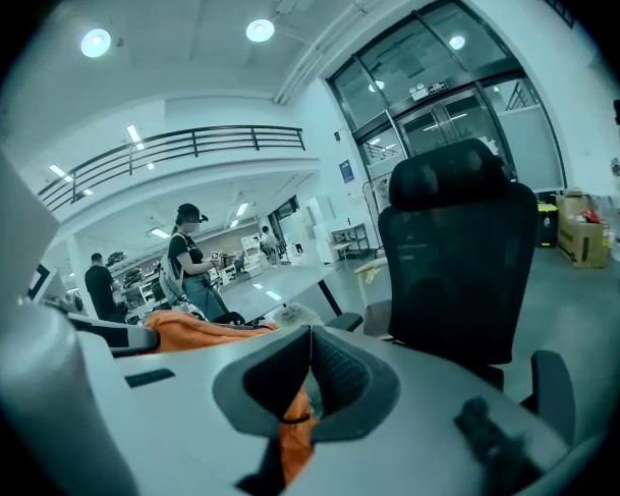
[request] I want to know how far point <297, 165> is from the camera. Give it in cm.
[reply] 337.7 cm, roughly.
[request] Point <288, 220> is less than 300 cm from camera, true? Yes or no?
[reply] No.
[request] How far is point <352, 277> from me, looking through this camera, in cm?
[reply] Roughly 259.3 cm.
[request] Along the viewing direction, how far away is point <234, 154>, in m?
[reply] Looks like 2.637 m.
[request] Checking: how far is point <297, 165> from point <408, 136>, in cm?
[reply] My estimate is 240.2 cm.
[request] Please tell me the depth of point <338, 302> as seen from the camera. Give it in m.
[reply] It's about 1.952 m away.
